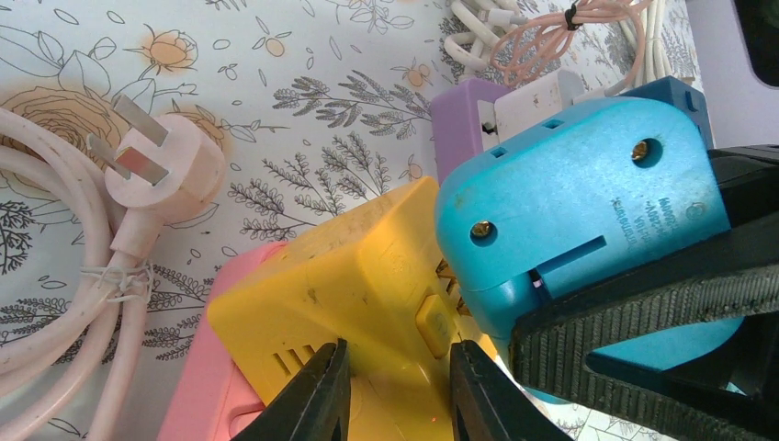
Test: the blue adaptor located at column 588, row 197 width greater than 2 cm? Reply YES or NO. YES
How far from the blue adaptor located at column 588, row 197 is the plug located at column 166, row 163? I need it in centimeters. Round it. 12
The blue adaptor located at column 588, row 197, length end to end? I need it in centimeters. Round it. 6
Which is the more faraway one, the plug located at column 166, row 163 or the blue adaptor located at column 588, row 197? plug
